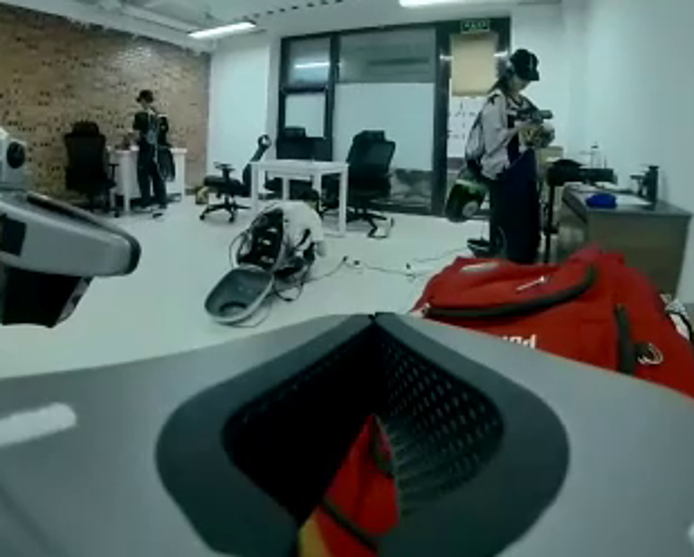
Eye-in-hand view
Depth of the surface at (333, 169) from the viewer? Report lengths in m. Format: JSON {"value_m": 3.048}
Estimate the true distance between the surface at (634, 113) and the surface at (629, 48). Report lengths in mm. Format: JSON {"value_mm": 445}
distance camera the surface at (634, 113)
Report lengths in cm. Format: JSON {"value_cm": 149.2}
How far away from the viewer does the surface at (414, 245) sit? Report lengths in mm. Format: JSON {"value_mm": 3098}
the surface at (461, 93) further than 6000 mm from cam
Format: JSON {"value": false}
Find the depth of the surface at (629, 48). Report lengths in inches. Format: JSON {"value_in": 54.0}
